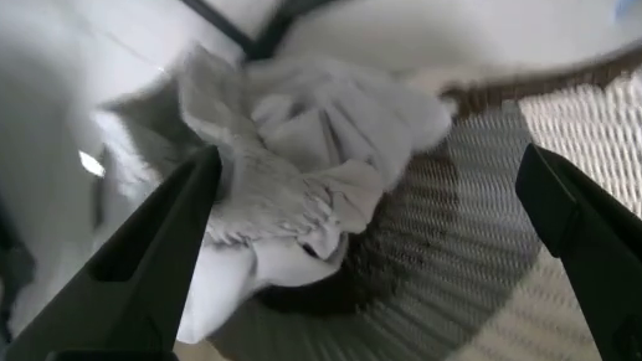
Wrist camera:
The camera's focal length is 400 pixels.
Checking point 487,97 against point 508,347, the farther from the camera turns out to be point 508,347.
The camera sees point 227,42 at a depth of 0.59 metres.
The actual distance between point 438,186 and point 31,6 is close to 0.62 metres.
The estimated depth of point 31,6 from the camera is 0.51 metres.
Relative to the camera, point 289,252 sits at a depth of 0.17 metres.
